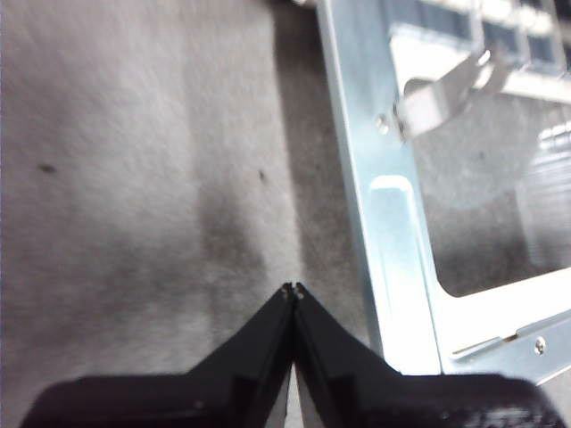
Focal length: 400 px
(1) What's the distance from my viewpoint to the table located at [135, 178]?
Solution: about 14.8 centimeters
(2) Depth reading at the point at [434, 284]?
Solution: about 14.5 centimeters
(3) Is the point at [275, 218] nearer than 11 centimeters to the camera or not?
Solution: no
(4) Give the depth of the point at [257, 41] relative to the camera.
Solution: about 18.7 centimeters
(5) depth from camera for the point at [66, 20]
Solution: about 14.6 centimeters
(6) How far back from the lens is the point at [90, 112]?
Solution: about 14.4 centimeters
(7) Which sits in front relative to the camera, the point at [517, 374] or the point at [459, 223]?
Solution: the point at [517, 374]
